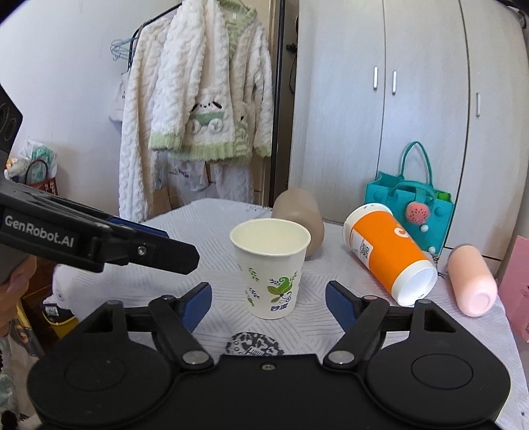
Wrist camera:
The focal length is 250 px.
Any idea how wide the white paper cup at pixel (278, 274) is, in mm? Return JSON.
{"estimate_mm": 55}
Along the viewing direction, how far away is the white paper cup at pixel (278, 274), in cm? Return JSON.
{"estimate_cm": 19.6}
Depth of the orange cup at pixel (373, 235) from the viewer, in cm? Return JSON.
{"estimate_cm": 28.9}
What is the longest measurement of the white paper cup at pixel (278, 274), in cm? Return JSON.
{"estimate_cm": 9.6}
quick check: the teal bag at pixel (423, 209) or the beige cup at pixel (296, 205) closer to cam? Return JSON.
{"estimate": "beige cup"}
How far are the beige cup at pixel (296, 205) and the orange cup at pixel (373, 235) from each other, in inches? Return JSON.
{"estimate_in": 4.3}
